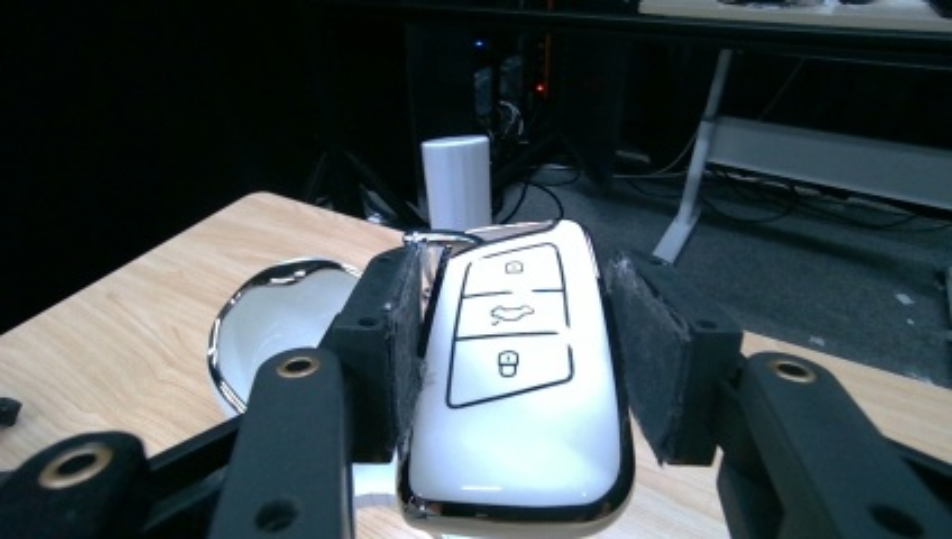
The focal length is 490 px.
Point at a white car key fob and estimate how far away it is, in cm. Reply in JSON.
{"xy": [517, 466], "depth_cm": 8.0}
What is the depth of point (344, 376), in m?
0.074
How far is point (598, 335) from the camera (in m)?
0.094
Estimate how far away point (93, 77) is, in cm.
95.0
